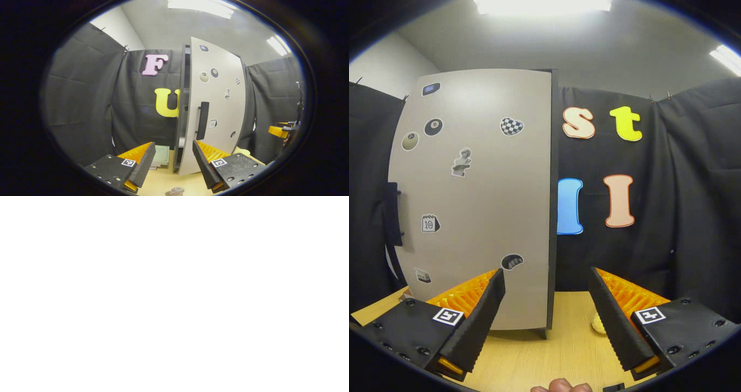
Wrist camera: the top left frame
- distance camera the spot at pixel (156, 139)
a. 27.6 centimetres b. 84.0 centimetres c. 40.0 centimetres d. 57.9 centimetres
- b
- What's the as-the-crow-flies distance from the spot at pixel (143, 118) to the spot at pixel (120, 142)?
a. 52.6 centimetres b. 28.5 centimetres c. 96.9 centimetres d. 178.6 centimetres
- a
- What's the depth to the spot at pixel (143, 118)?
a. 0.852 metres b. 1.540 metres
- a
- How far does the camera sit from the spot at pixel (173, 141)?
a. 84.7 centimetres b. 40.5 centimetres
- a
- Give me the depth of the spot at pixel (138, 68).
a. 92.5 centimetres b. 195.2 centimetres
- a
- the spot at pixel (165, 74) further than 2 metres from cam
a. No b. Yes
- a
